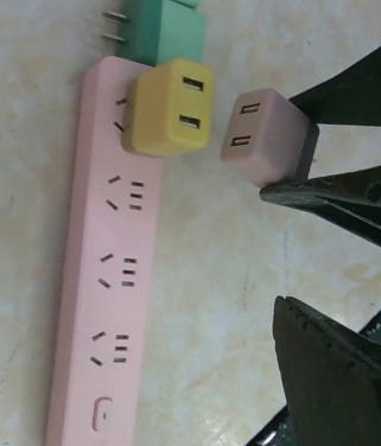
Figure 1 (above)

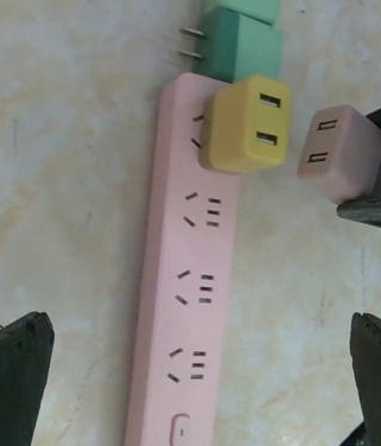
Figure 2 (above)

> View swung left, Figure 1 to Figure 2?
Yes
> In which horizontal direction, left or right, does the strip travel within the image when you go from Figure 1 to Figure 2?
Right
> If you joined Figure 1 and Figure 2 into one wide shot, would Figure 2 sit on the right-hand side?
No
